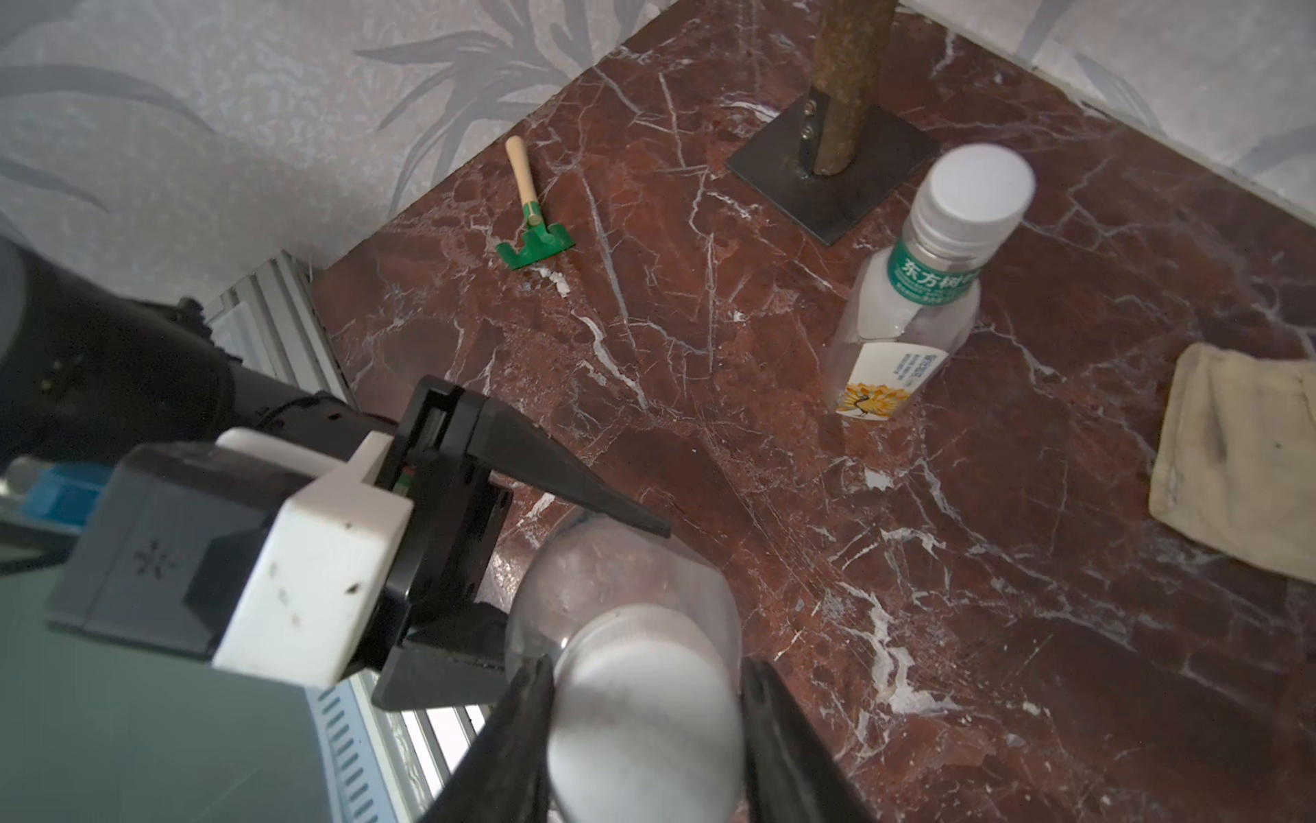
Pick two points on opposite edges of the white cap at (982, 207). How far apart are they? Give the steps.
Actual size ≈ 4.0 cm
Edges: (928, 175), (1015, 227)
Size in pixels = √((1015 − 928)² + (227 − 175)²) = 101 px
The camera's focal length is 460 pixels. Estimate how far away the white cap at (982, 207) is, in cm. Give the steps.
Depth = focal length × actual size / size in pixels = 460 × 4.0 / 101 = 18.2 cm
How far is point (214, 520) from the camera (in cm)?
8.3
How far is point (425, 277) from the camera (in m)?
0.519
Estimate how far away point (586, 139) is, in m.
0.533
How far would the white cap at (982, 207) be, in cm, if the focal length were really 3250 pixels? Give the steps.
Depth = focal length × actual size / size in pixels = 3250 × 4.0 / 101 = 128.7 cm
